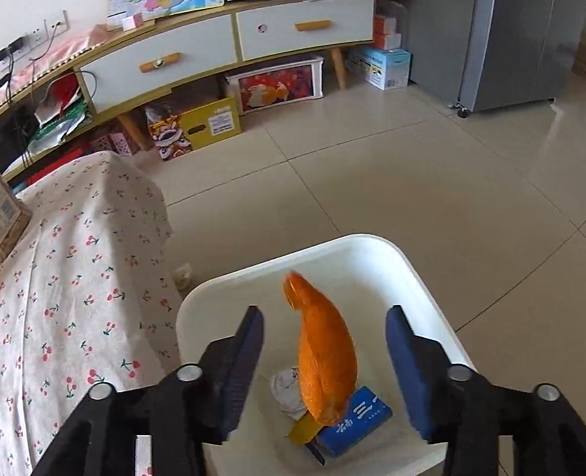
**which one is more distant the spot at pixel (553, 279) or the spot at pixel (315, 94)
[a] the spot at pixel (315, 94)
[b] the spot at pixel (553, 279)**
[a]

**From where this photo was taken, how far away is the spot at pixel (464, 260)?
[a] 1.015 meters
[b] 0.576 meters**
[b]

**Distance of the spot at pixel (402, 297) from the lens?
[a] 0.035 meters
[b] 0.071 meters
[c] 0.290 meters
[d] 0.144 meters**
[c]

